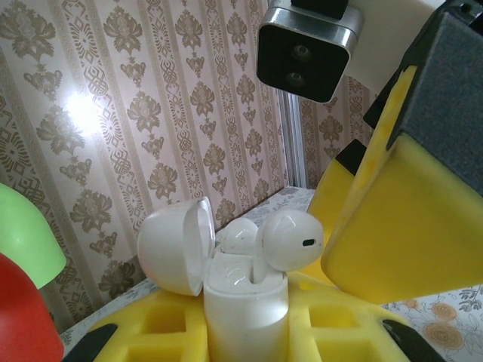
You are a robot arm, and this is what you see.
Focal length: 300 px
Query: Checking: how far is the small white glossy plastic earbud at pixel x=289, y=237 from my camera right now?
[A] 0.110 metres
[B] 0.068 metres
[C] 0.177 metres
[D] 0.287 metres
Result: B
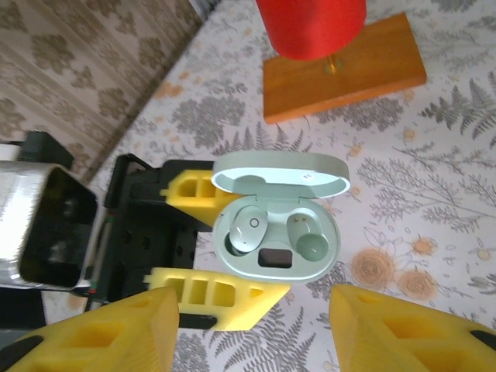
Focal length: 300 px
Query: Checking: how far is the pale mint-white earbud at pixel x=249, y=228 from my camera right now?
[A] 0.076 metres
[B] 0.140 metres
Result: B
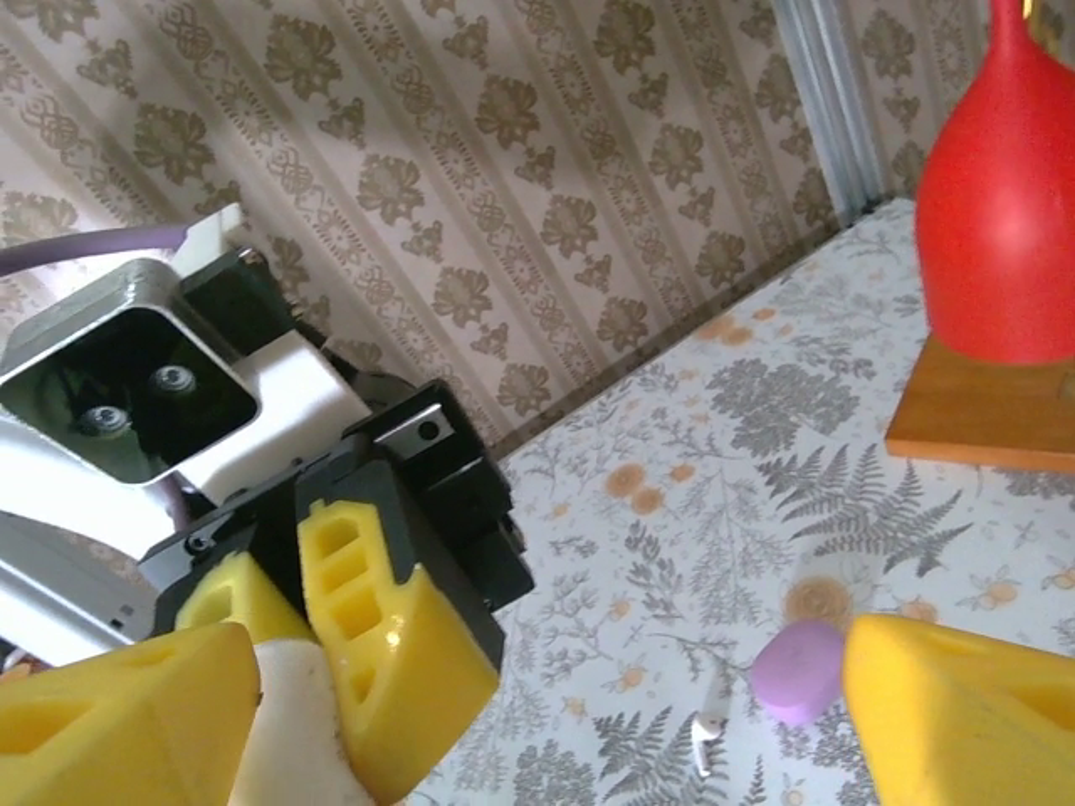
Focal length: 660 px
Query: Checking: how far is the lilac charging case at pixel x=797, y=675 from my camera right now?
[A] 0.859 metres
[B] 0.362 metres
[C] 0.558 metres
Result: B
